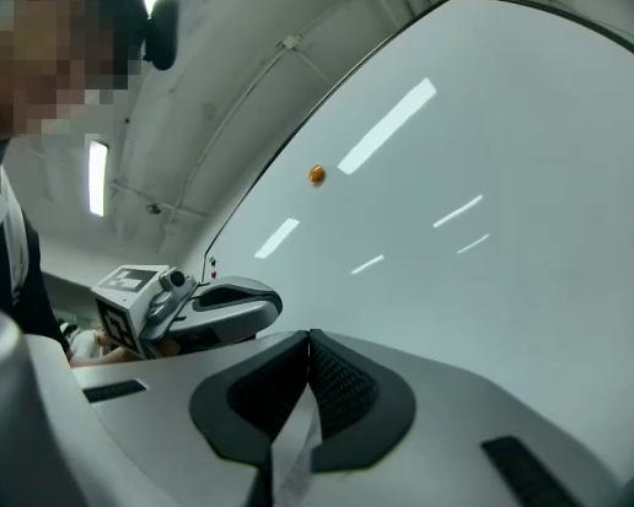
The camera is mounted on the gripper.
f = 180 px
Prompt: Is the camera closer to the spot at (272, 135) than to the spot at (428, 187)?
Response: No.

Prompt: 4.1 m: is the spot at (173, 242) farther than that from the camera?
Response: No.

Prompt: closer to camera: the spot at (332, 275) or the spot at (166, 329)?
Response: Looks like the spot at (166, 329).

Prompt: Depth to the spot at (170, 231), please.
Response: It's roughly 2.59 m from the lens.

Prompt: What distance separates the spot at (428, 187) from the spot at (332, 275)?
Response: It's about 0.14 m.

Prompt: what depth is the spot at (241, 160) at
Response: Close to 1.81 m.

